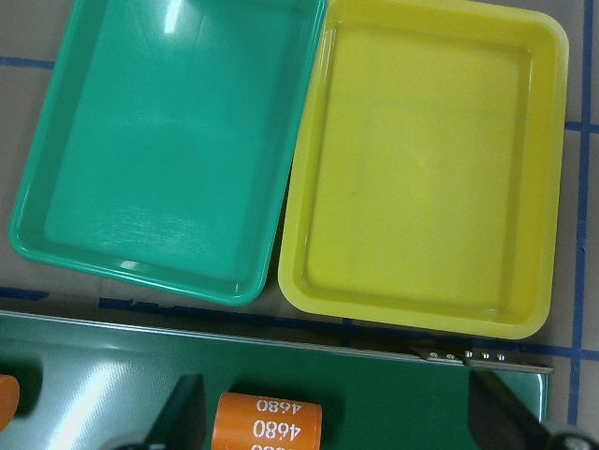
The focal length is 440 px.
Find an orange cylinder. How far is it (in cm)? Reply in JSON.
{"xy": [250, 422], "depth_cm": 33.4}
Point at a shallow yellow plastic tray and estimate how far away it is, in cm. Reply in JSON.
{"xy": [421, 219], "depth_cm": 44.4}
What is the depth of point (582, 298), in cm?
44.3
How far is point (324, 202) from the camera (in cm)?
44.3
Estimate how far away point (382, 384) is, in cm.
36.5
